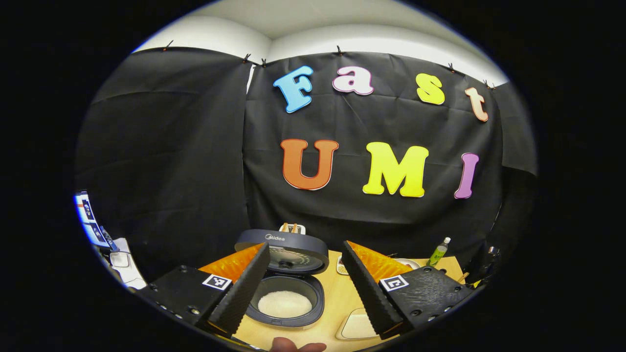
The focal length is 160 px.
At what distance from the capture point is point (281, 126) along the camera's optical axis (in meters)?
0.810

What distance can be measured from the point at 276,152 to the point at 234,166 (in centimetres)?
25.8

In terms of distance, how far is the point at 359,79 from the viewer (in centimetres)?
63.6

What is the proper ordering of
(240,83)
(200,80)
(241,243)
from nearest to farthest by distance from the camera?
(241,243) → (200,80) → (240,83)

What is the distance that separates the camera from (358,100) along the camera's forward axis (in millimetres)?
667

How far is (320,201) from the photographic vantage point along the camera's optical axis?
31.86 inches

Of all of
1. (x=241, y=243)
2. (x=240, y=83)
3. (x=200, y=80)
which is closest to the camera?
(x=241, y=243)

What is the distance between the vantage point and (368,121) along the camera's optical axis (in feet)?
2.244

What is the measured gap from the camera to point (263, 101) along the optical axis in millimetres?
806

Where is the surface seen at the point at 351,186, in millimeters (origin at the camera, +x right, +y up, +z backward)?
(196, -46, -762)

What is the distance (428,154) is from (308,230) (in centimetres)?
79.8

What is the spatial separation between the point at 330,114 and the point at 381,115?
0.834 feet

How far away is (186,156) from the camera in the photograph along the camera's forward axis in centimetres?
57.3

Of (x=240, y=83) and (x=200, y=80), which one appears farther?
(x=240, y=83)

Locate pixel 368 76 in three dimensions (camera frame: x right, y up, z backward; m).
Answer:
(0.296, 0.608, -0.615)

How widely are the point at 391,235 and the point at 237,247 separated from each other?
2.500 ft

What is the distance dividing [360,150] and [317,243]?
579mm

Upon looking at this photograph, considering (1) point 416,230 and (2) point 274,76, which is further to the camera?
(2) point 274,76

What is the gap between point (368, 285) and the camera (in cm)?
7.1

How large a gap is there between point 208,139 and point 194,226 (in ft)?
1.747

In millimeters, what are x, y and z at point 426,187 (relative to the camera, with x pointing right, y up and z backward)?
(584, -52, -640)

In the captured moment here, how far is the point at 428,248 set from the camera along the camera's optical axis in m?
0.628
